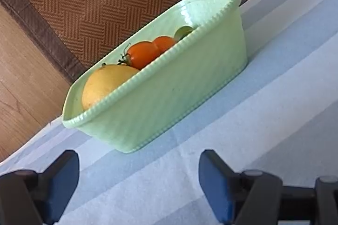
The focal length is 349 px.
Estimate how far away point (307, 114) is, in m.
0.176
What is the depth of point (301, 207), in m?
0.081
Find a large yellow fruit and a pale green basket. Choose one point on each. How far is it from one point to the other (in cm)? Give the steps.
Large yellow fruit: at (105, 79), depth ≈ 28.3 cm
Pale green basket: at (172, 97), depth ≈ 25.7 cm
Difference across the image ≈ 5.3 cm
Depth difference = 28.3 - 25.7 = 2.6 cm
Total distance = √(difference across the image² + depth difference²) = √(5.3² + 2.6²) = 5.9 cm
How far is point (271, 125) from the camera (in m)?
0.191
